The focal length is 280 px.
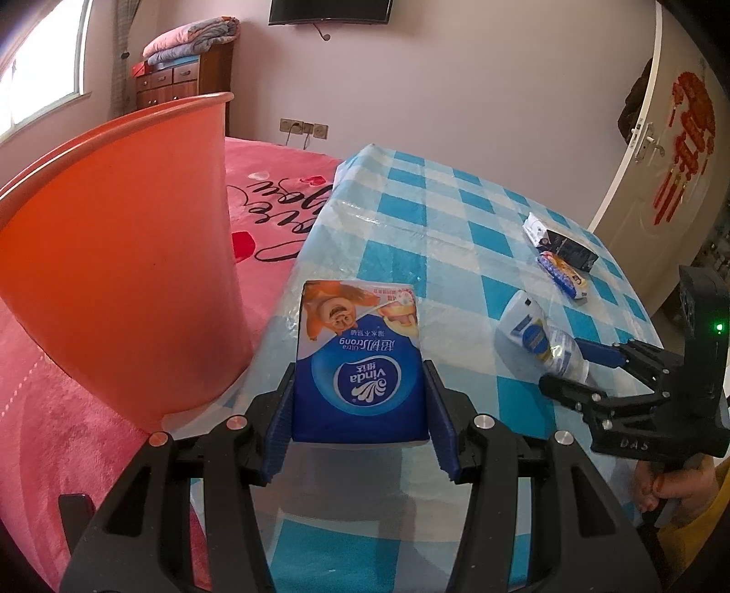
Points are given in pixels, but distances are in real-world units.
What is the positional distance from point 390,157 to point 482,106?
111.1 centimetres

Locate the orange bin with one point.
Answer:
[114,256]

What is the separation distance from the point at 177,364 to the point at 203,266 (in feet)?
0.21

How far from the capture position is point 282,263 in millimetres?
380

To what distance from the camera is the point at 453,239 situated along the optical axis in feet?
0.94

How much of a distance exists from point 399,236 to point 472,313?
103 mm

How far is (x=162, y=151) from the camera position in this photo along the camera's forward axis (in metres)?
0.08

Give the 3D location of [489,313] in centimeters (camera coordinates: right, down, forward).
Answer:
(10.7, 1.3, 21.7)

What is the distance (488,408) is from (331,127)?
1693 millimetres

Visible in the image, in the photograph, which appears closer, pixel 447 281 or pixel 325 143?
pixel 447 281

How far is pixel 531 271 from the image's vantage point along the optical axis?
0.927 feet

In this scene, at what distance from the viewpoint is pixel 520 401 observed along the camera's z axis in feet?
0.53

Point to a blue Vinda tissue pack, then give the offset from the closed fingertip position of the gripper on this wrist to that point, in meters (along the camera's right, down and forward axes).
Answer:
(359, 361), offset (0.000, -0.010, -0.022)

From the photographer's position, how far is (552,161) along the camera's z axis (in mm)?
1097

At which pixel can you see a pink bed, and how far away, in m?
(283, 183), 0.547 m

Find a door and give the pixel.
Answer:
(662, 137)

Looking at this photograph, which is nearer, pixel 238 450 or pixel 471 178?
pixel 238 450

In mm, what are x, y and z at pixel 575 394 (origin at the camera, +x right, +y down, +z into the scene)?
(141, 64, 135)

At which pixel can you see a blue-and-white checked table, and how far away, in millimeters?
(456, 219), 323 millimeters

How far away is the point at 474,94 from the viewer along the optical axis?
1.04 m

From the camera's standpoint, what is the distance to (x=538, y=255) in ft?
1.04

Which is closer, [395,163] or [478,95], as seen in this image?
[395,163]
